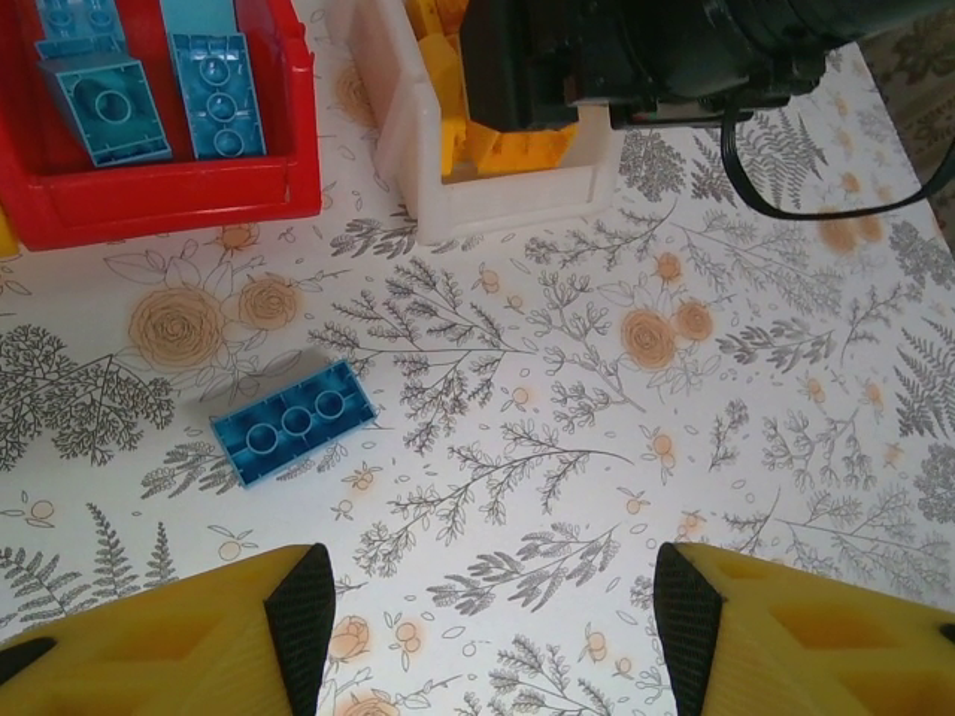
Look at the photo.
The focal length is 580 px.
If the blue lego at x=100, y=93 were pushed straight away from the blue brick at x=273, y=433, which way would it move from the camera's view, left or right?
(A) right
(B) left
B
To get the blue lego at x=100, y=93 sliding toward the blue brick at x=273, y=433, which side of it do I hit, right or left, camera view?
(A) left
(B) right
A
